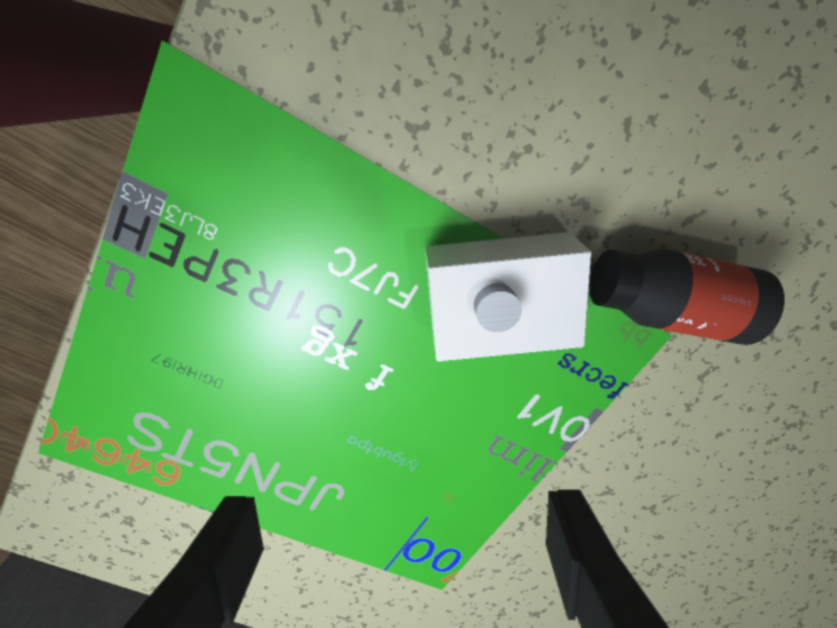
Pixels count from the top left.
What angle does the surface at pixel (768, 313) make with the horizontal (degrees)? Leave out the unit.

13

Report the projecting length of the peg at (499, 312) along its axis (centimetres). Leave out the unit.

1.0

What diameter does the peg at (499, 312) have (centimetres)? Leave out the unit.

2.2

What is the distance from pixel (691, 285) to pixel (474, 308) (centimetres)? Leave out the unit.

10.6

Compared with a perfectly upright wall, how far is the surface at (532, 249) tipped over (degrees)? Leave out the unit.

0

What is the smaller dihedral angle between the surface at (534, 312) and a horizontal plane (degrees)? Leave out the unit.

0

